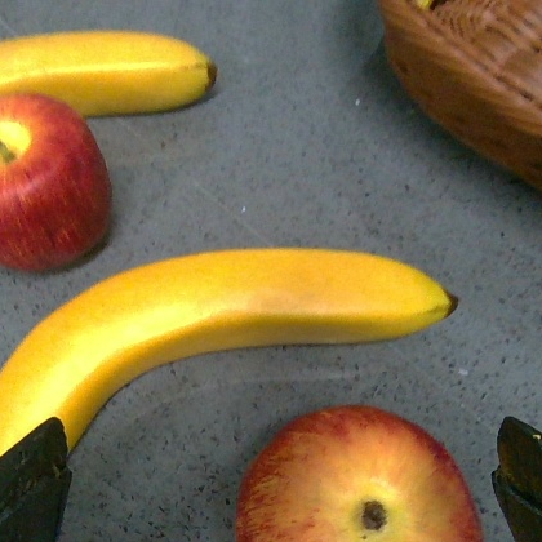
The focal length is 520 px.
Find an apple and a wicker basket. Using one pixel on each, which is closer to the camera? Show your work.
Apple: at (359, 525), depth ~ 12.8 cm
Wicker basket: at (493, 70), depth ~ 21.1 cm
Compare the depths: 12.8 < 21.1
Closer: apple
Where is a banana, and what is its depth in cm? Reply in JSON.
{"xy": [161, 312], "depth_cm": 19.0}
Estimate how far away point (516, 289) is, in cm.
23.2
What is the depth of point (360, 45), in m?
0.321
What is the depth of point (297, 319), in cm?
19.2
